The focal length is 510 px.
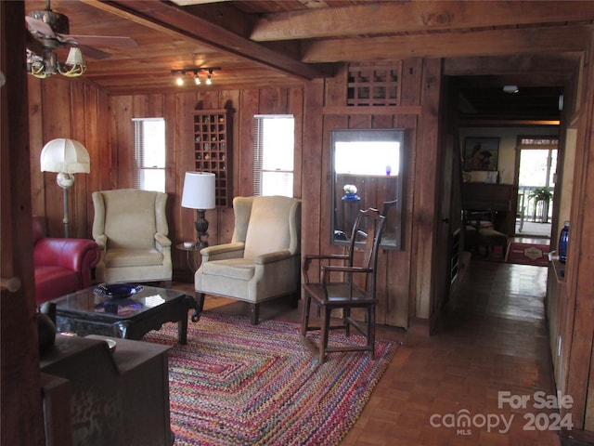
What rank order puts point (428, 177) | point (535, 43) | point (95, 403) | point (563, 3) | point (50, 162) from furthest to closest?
point (50, 162)
point (428, 177)
point (535, 43)
point (563, 3)
point (95, 403)

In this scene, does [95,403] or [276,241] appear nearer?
[95,403]

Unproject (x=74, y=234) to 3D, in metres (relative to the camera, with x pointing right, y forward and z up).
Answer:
(-2.46, 5.61, -0.13)

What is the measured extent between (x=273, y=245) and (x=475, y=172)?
6986 millimetres

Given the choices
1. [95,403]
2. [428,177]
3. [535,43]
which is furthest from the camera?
[428,177]

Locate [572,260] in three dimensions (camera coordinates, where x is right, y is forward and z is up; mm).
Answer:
(1418, 2605, -194)

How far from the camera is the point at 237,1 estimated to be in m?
2.71

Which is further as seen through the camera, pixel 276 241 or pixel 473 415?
pixel 276 241

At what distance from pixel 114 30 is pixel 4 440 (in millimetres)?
3039

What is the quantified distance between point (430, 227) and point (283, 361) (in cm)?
155

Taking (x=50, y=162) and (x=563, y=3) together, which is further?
(x=50, y=162)

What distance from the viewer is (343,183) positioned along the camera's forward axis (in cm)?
424

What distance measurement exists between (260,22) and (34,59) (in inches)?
49.1

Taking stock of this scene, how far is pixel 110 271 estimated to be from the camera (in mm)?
4781

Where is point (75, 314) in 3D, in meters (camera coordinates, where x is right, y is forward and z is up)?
(-1.39, 3.18, -0.57)

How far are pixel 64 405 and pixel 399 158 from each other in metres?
3.11

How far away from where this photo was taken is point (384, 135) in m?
4.01

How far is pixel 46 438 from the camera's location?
139 cm

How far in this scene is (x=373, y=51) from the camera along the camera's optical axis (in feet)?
11.8

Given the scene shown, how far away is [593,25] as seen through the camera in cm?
280

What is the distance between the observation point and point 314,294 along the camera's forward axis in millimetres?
3539

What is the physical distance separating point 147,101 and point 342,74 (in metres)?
2.59

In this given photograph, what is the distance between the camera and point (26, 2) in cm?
311
